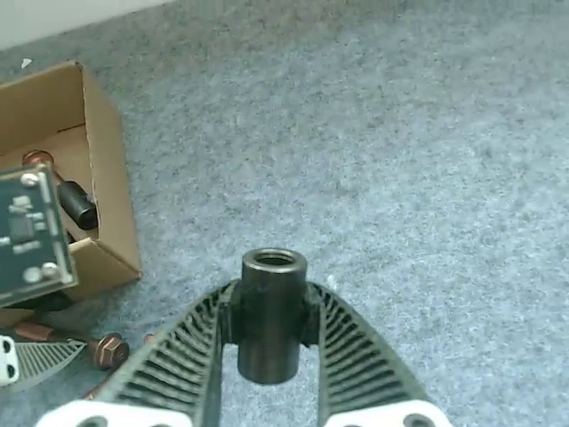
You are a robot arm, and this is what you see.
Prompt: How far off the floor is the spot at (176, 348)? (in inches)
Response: Its height is 5.4 inches.

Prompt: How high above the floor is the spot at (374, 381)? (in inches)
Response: Its height is 5.3 inches.

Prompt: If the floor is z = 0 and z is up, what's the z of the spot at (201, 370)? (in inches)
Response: Its height is 5.4 inches.

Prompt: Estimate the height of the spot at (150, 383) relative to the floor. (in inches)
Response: Its height is 5.7 inches.

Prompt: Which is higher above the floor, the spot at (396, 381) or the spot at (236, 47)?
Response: The spot at (396, 381) is higher.

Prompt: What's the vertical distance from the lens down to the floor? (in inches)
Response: The camera is at 8.8 inches.

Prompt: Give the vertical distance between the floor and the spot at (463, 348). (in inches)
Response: It's 0.0 inches up.

